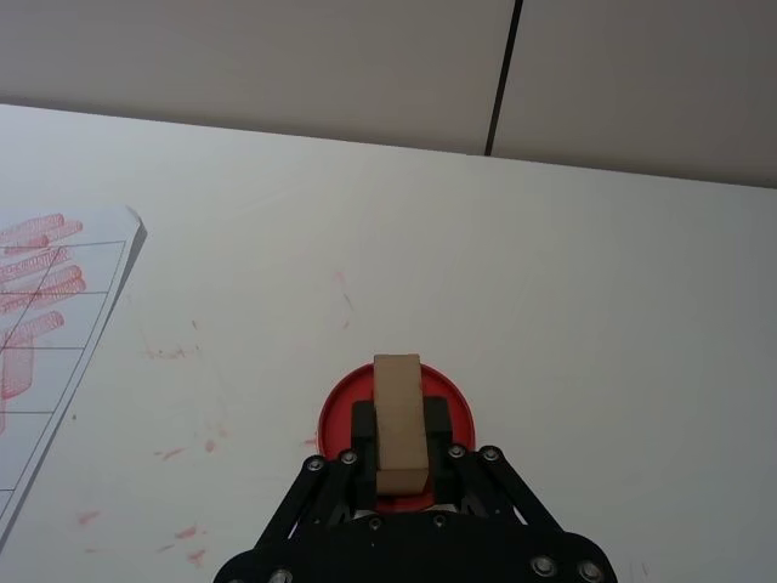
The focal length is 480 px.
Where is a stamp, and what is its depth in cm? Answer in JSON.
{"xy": [398, 419], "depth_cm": 16.3}
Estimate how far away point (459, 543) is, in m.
0.10
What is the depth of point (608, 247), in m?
0.29
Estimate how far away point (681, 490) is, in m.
0.21
